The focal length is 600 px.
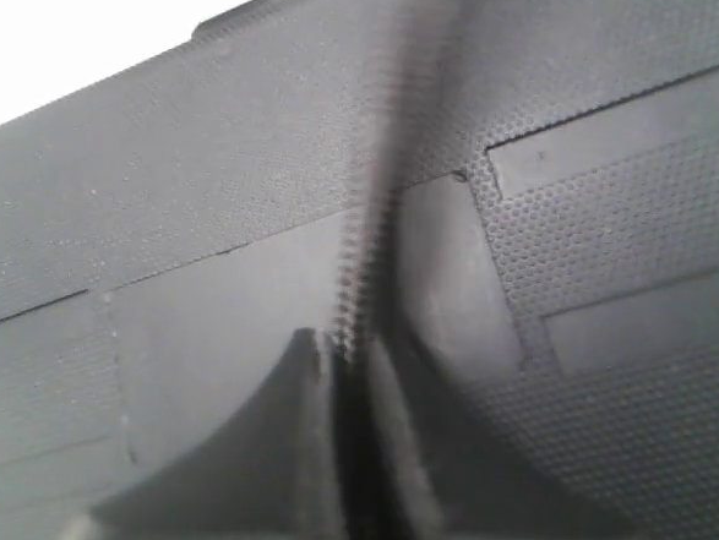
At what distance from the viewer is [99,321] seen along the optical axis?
154mm

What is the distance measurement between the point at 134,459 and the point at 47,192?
0.07 m

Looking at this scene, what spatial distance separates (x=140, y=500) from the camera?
59 mm

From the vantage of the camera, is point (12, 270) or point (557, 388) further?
point (12, 270)

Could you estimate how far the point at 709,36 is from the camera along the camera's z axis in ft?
0.38

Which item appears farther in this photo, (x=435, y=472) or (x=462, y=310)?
(x=462, y=310)

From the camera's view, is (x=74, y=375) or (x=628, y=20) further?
(x=74, y=375)

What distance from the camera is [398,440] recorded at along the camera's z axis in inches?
3.03

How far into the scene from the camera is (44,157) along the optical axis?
0.543ft

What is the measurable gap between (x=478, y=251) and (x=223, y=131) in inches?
2.75

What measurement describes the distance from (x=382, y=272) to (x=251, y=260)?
0.03 metres

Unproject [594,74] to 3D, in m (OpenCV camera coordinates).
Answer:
(0.048, -0.040, 0.123)

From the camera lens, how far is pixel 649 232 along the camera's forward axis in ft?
0.38

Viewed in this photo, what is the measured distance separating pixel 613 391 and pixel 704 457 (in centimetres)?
1.8

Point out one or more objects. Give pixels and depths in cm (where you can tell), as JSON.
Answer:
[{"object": "cord", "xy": [388, 183]}, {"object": "textured case", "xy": [627, 257], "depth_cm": 11.7}]

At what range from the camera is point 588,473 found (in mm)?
115

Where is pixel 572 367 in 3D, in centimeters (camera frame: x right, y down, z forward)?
(4.1, 1.9, 11.8)

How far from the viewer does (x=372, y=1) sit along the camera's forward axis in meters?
0.14
